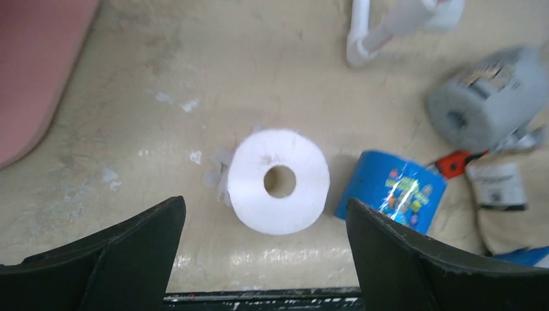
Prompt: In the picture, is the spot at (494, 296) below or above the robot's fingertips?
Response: below

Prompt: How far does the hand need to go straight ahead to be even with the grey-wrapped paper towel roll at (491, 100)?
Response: 21.3cm

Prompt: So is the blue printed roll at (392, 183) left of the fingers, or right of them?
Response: right

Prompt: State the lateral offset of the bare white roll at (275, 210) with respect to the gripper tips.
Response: 0.5cm to the right

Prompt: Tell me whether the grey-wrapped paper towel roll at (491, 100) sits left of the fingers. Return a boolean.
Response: false

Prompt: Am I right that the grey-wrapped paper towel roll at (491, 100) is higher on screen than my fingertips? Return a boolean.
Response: true

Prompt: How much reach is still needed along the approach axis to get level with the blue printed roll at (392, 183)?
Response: 11.3cm

